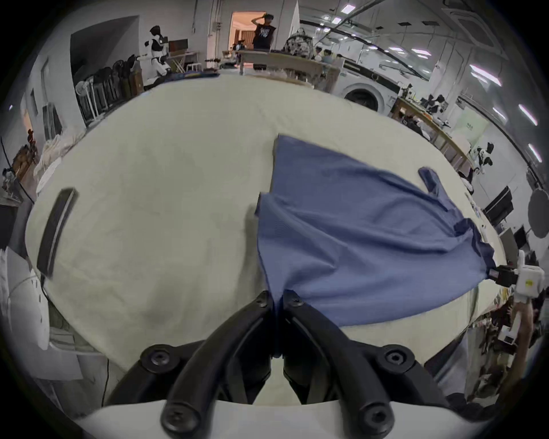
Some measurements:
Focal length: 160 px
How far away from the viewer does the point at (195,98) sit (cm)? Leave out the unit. 37
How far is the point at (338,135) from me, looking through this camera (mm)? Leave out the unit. 361
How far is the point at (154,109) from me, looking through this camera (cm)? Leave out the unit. 32
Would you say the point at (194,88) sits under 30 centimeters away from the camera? Nope
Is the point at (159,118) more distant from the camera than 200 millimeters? Yep
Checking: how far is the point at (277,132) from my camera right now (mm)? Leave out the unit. 307
